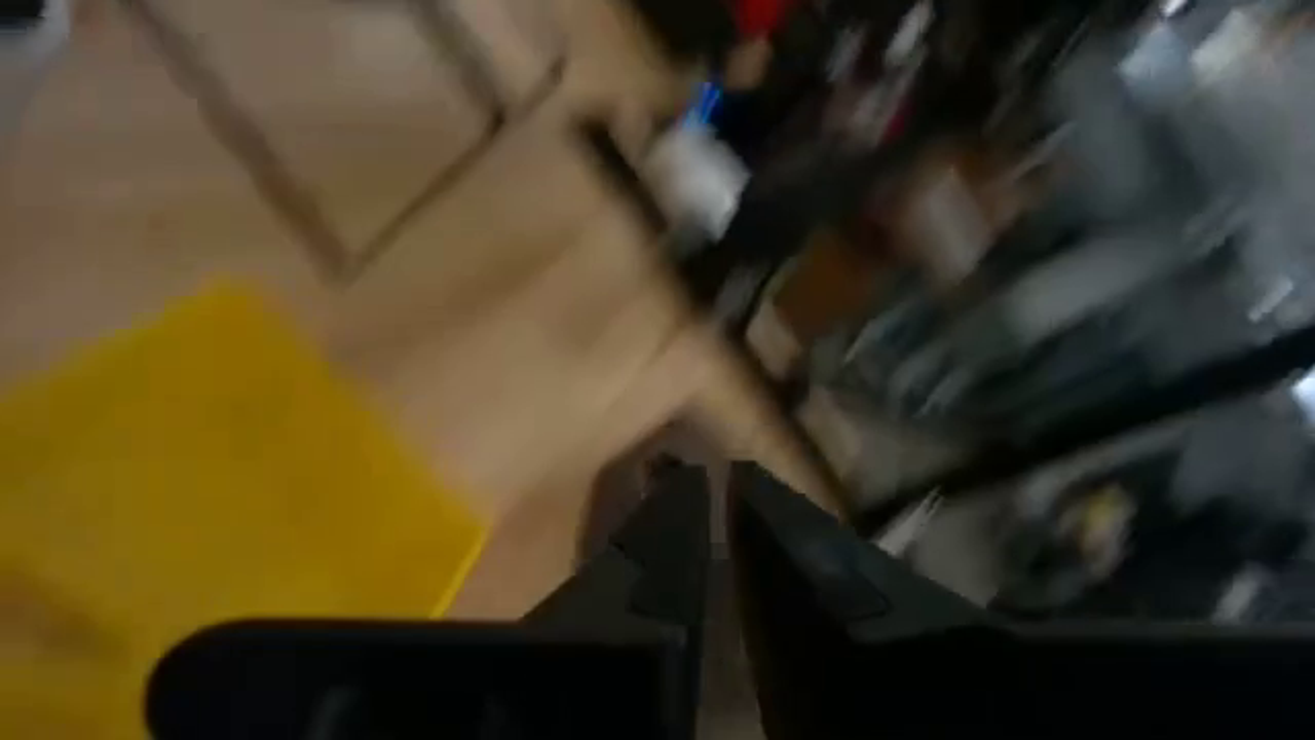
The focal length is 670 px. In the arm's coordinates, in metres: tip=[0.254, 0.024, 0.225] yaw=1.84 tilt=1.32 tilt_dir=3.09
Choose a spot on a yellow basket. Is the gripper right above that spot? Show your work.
Yellow basket: pixel (216, 496)
Where the gripper would land: below the picture
Gap right in the picture ≈ -0.019 m
Gap up in the picture ≈ 0.099 m
Picture right, in the arm's axes = (cos(yaw), sin(yaw)) = (cos(1.84), sin(1.84)) = (-0.266, 0.964)
Picture up, in the arm's axes = (-sin(yaw), cos(yaw)) = (-0.964, -0.266)
Move = gap right × picture right + gap up × picture up = -0.019 × (-0.266, 0.964) + 0.099 × (-0.964, -0.266) = (-0.090, -0.045) m
Goal = tip + move = (0.254, 0.024) + (-0.090, -0.045) = (0.164, -0.021) m
Distance to move = √((-0.090)² + (-0.045)²) = 0.101 m
Lined up (within 0.02 m)? 0.101 ≥ 0.02, so no
